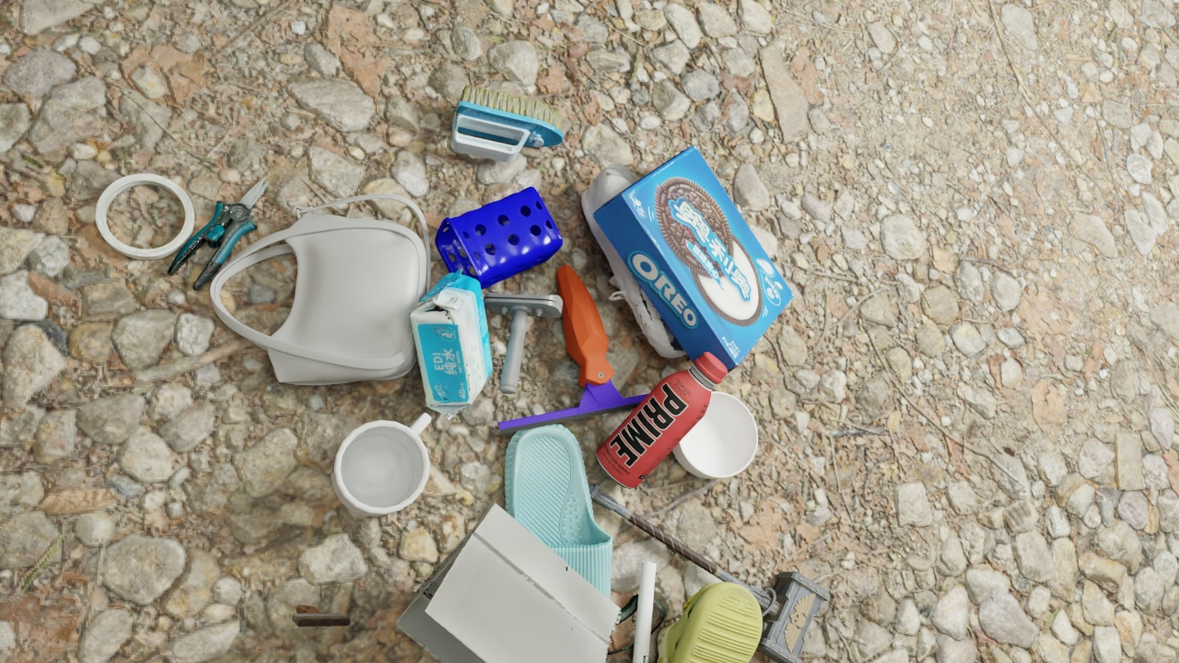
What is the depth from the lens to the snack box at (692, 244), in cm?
101.8
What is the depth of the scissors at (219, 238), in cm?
91.0
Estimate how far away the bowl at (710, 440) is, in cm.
102.0
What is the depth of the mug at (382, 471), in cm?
87.6
